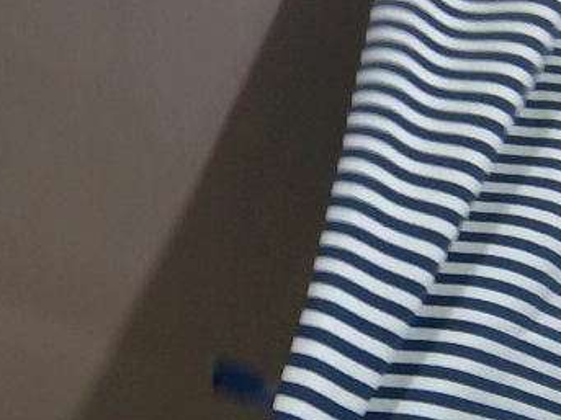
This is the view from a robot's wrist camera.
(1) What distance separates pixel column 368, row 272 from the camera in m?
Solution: Maybe 0.217 metres.
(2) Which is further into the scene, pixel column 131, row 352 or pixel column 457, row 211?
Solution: Pixel column 131, row 352, by depth.
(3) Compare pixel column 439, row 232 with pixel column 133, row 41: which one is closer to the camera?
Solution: The closer one is pixel column 439, row 232.
